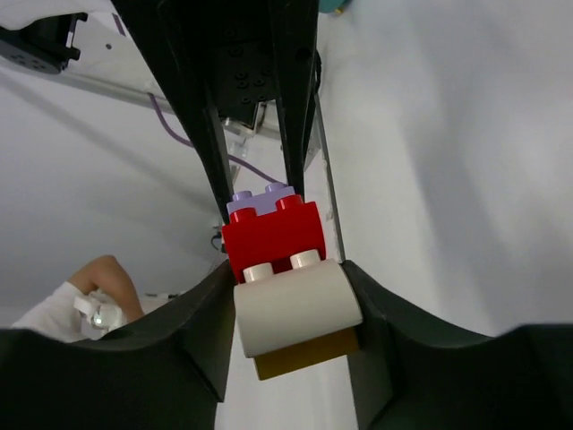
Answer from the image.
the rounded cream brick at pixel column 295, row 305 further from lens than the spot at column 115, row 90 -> No
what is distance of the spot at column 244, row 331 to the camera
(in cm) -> 9.5
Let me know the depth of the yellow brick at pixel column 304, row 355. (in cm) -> 9.8
